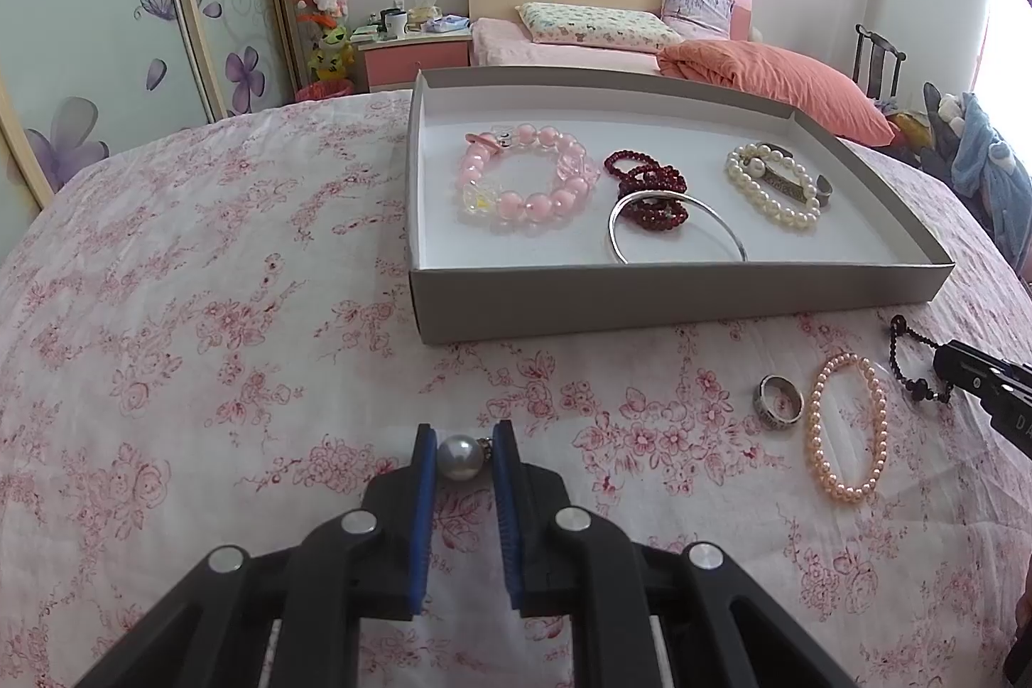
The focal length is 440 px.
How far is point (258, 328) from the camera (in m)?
0.162
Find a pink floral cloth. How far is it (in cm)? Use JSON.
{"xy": [192, 362], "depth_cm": 15.2}
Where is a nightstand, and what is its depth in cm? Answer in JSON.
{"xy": [386, 65], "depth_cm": 156.6}
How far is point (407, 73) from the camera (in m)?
1.607
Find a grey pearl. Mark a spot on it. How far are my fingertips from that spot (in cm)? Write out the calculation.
Where the fingertips would meet: at (464, 448), depth ≈ 13.1 cm
Grey pearl: at (460, 459), depth ≈ 11.9 cm
Ahead = object depth − fingertip depth = 11.9 − 13.1 = -1.2 cm
Right of the fingertips ≈ -0.1 cm
Down from the fingertips ≈ 0.0 cm
Distance = √(ahead² + right² + down²) = √((-1.2)² + (-0.1)² + 0.0²) = 1.2 cm
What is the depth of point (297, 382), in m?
0.146
